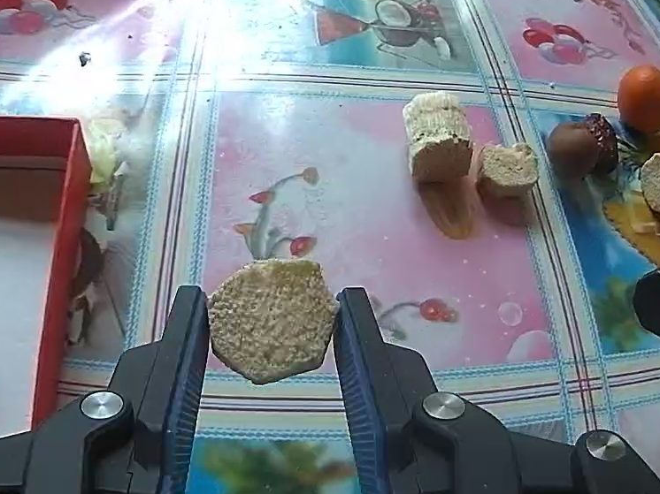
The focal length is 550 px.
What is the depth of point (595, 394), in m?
0.161
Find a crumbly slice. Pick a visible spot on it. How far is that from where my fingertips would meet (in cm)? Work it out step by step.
Where the fingertips would meet: at (268, 318), depth ≈ 13.1 cm
Crumbly slice: at (272, 315), depth ≈ 11.1 cm
Ahead = object depth - fingertip depth = 11.1 - 13.1 = -2.0 cm
Right of the fingertips ≈ 0.1 cm
Down from the fingertips ≈ -0.6 cm
Distance = √(ahead² + right² + down²) = √((-2.0)² + 0.1² + (-0.6)²) = 2.1 cm
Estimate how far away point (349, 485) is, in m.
0.146
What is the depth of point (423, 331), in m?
0.179
